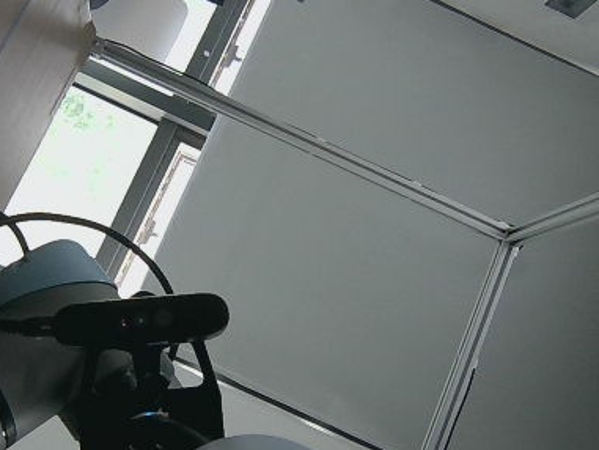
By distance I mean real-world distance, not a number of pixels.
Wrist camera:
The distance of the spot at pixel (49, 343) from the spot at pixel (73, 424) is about five centimetres.
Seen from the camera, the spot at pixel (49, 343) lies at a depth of forty-six centimetres.
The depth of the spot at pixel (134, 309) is forty centimetres.
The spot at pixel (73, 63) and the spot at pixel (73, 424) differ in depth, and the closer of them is the spot at pixel (73, 424).
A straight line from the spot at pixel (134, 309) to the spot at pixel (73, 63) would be one hundred two centimetres long.
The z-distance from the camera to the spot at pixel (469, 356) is one hundred seventy-three centimetres.
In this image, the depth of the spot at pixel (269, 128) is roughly one hundred forty-nine centimetres.
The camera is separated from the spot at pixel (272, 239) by two hundred twenty-five centimetres.
